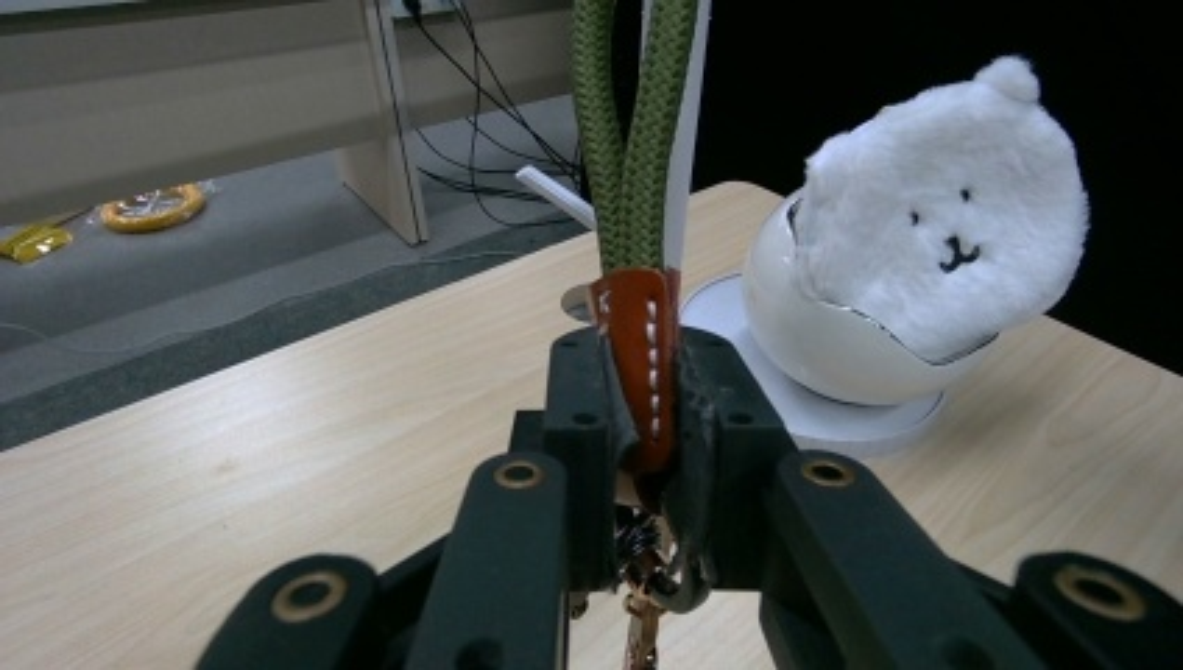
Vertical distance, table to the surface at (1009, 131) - 17 centimeters
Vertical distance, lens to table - 26 centimeters
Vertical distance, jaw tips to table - 18 centimeters
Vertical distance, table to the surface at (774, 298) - 8 centimeters
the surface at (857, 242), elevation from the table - 12 centimeters
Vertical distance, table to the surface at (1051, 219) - 13 centimeters
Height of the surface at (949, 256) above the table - 11 centimeters
